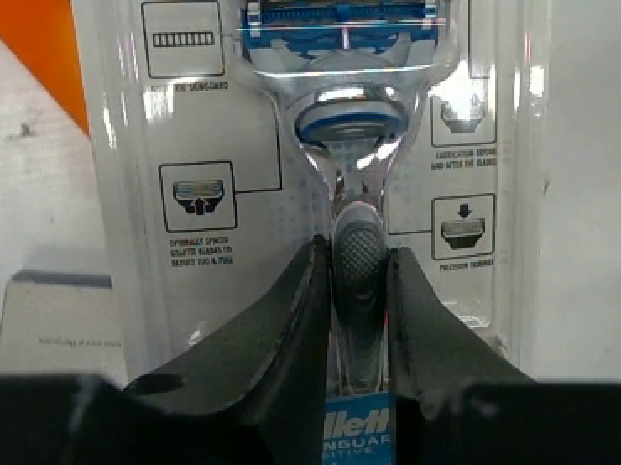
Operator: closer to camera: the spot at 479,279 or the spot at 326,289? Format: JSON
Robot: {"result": "spot at 326,289"}
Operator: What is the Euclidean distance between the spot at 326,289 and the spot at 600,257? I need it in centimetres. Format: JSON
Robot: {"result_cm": 36.4}
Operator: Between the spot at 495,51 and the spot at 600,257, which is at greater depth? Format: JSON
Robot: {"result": "spot at 600,257"}
